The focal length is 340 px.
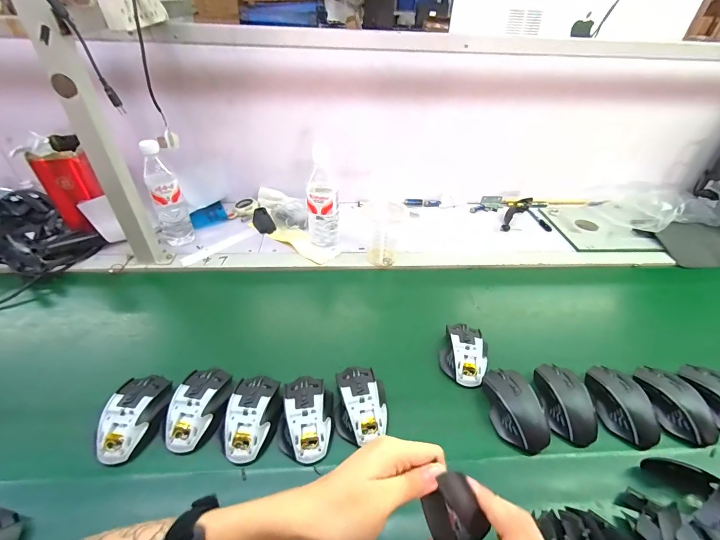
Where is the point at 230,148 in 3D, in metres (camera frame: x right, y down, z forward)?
(-0.320, -0.301, 0.852)

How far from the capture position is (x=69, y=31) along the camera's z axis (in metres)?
0.48

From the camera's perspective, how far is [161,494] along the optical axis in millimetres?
425

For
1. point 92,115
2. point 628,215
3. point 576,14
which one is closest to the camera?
point 92,115

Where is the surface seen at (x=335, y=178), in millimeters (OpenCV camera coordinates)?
(-64, -238, 897)

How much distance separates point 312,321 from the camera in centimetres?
81.0

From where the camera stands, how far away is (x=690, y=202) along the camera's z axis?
2.898 ft

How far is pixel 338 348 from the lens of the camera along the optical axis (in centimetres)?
81.2

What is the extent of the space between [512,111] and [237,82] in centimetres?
65.9

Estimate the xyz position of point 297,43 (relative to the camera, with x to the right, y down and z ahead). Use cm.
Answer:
(-13.0, -47.0, 71.6)

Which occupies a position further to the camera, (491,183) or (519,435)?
(491,183)

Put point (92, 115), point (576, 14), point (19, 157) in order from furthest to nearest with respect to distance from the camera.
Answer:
point (576, 14) → point (19, 157) → point (92, 115)

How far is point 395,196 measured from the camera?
3.193 feet

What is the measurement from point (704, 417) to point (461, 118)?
0.75m

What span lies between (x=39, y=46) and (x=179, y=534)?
640 millimetres

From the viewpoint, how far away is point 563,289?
70.1 cm

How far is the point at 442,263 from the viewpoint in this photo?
2.604 ft

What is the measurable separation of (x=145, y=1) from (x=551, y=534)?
0.97 meters

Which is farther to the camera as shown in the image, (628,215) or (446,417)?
(628,215)

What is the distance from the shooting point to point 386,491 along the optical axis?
0.808ft

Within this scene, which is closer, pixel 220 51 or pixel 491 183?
pixel 220 51

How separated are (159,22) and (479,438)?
0.91 meters

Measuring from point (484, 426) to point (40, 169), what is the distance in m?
0.95
